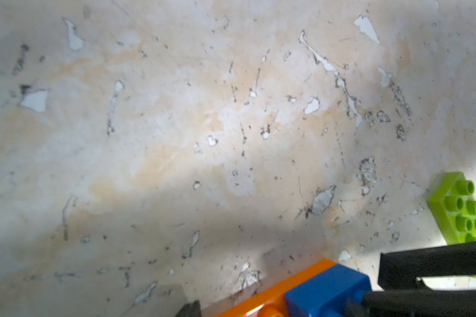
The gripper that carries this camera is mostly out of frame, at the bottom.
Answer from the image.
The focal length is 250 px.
Query: Please tell me how far I should go up or down in the end effector's frame to center on the scuffs @ <327, 65>. Tell me briefly.
Result: Looks like 0.077 m up.
Query: How far ahead of the fingertips, in the direction they point, is the green brick @ <459, 208>? Tell me briefly.
Result: Something like 0.063 m.
Query: The scuffs @ <327, 65> — how far ahead of the fingertips along the approach axis? Tell me briefly.
Result: Something like 0.075 m.
Query: Left of the end effector or right of it, where's the green brick @ <459, 208>? Tell me briefly.
Result: Confirmed: right.
